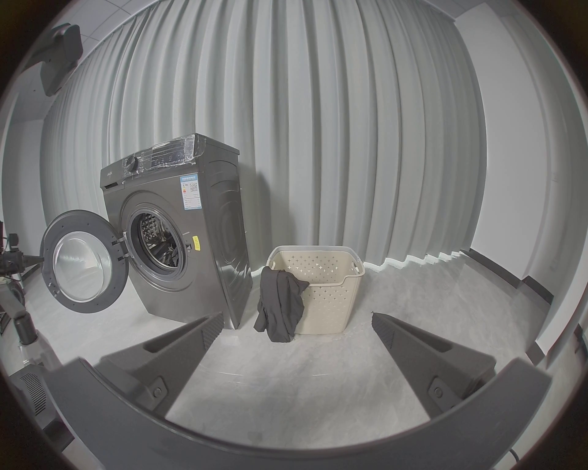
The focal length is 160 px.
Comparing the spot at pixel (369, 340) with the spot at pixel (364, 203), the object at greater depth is the spot at pixel (364, 203).
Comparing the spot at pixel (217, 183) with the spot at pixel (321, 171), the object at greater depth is the spot at pixel (321, 171).
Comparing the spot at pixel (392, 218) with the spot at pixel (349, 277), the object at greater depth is the spot at pixel (392, 218).
